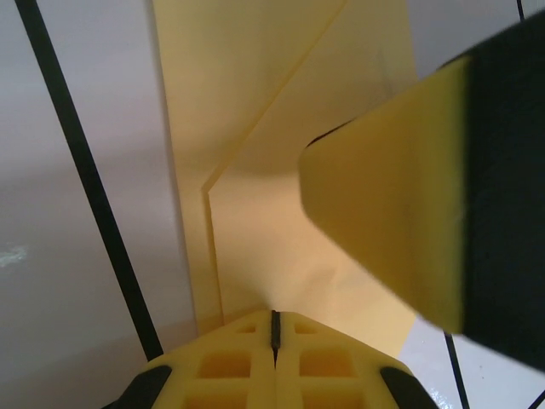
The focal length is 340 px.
Is the yellow sheet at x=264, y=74 positioned less than 4 inches from the arm's fingertips? Write 1 for yes and 0 for no.

1

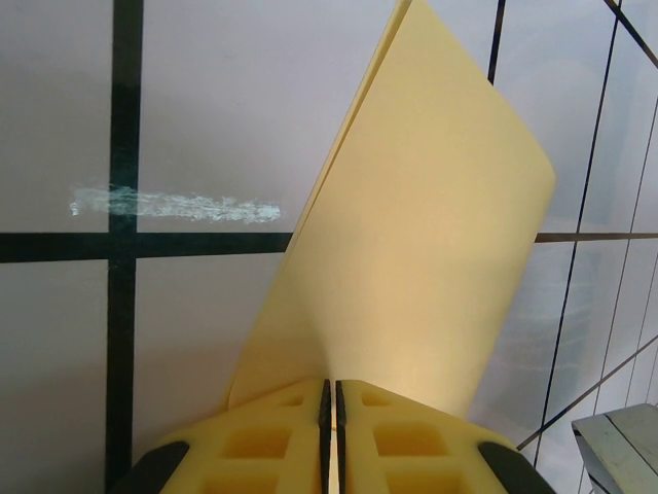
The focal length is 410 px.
Is the pale-yellow paper sheet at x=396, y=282 positioned less than 3 inches from the arm's fingertips? Write 1 for yes and 0 for no.

1

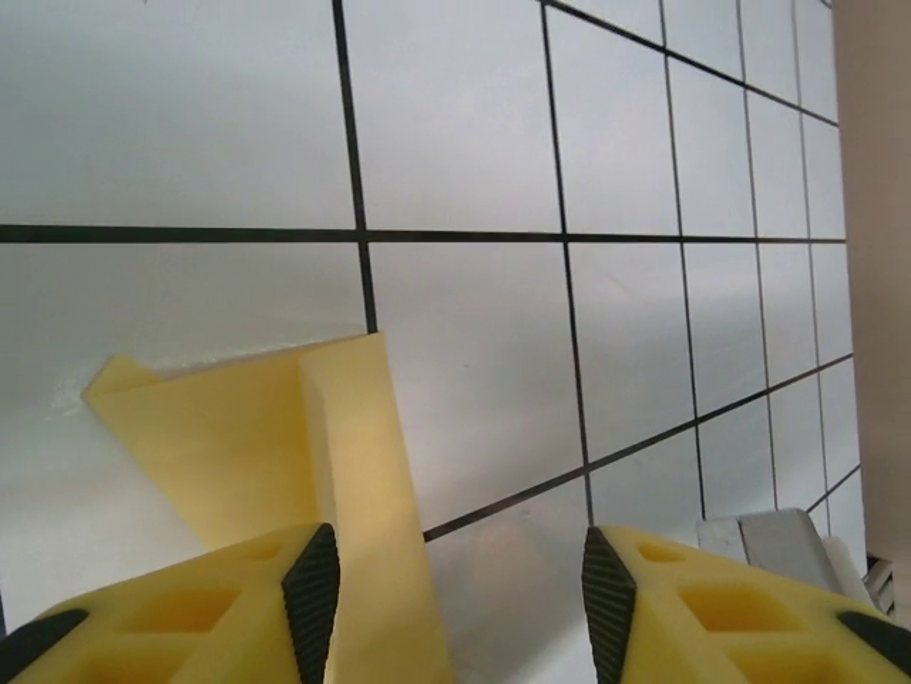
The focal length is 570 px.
Is the yellow paper at x=261, y=445 positioned less than 7 inches from the arm's fingertips? Write 1 for yes and 0 for no.

1

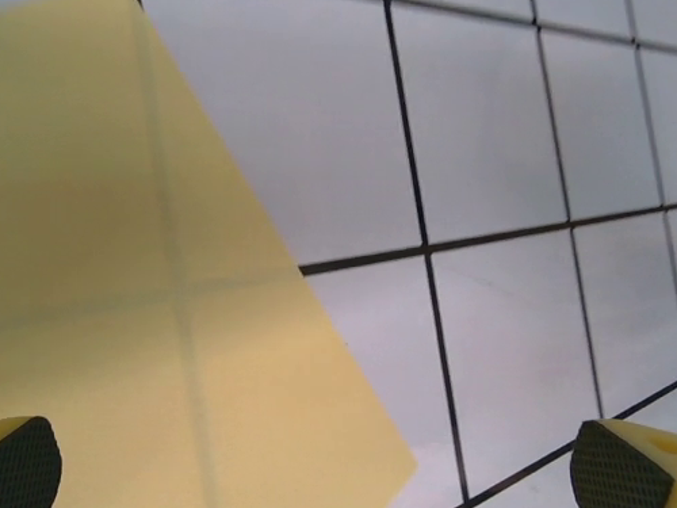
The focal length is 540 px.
Is the pale-yellow paper sheet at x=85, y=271 positioned less than 5 inches from the arm's fingertips? Write 1 for yes and 0 for no.

1

